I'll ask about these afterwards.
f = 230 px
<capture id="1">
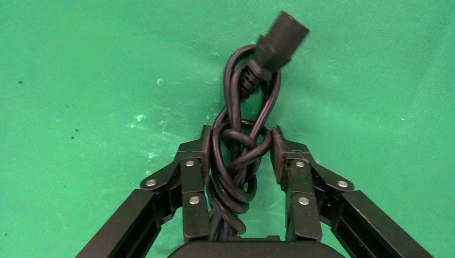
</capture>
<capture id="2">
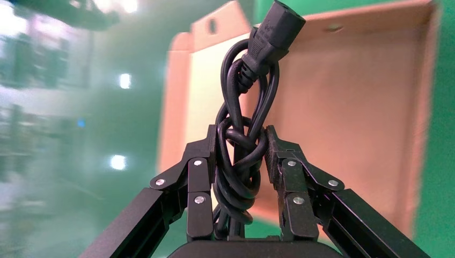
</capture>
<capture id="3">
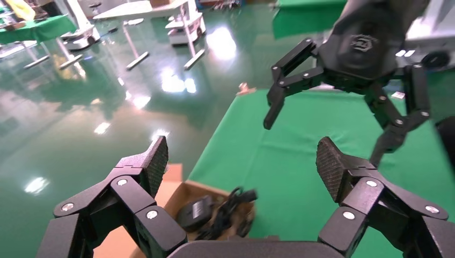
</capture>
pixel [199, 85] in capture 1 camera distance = 0.175m
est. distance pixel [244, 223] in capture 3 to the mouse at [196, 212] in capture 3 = 0.107m
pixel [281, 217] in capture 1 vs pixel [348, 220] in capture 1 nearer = Pixel [348, 220] in capture 1
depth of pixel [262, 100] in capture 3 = 0.839m
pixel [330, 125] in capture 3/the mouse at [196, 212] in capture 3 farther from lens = Pixel [330, 125] in capture 3
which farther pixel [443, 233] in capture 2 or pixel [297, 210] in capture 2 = Pixel [443, 233] in capture 2
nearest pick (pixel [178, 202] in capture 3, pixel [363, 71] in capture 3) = Pixel [363, 71] in capture 3
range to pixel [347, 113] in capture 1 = 0.185m
